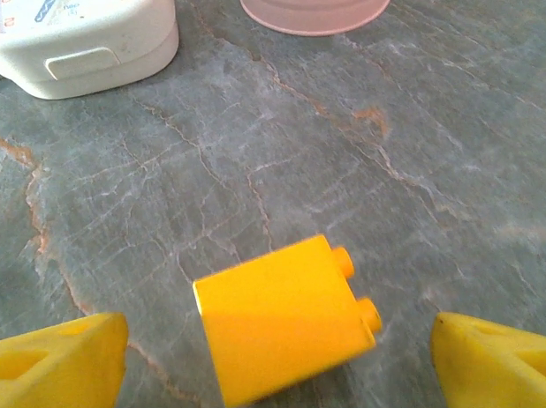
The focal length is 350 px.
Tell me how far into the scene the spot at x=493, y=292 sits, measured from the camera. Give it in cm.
11.6 centimeters
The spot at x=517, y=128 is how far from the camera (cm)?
14.7 centimeters
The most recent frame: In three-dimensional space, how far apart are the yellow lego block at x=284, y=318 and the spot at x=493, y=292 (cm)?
7.8 centimeters
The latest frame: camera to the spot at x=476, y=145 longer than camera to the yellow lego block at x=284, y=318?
yes
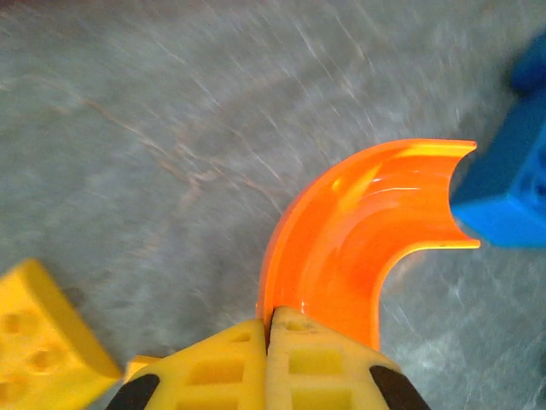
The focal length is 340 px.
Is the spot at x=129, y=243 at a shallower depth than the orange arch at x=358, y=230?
no
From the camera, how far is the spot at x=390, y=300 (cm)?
15.4 centimeters
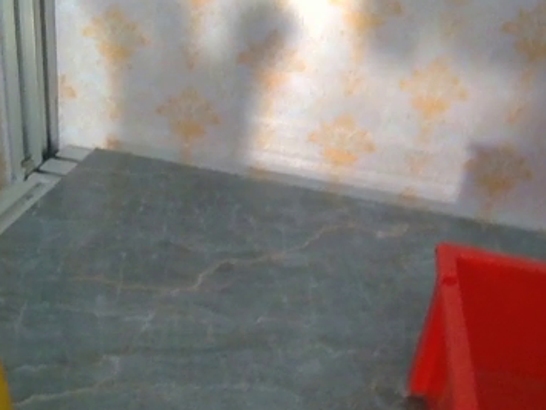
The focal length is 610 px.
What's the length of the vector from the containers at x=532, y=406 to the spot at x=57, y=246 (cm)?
31.6 centimeters
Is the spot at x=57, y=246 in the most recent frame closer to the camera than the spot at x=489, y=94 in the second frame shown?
no
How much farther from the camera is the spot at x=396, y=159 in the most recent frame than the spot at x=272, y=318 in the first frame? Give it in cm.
45.4 centimeters
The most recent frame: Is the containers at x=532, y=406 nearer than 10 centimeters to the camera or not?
no
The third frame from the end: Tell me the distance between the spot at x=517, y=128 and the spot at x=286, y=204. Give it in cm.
10.7 centimeters
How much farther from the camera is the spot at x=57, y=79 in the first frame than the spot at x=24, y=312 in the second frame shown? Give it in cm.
3.9 centimeters
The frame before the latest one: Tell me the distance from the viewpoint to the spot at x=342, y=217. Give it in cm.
12.2 centimeters
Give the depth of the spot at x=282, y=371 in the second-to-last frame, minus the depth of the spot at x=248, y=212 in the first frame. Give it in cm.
-7.6 centimeters
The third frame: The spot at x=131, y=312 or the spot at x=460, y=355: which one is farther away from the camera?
the spot at x=131, y=312
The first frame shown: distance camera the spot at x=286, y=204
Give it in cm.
13.8 centimeters
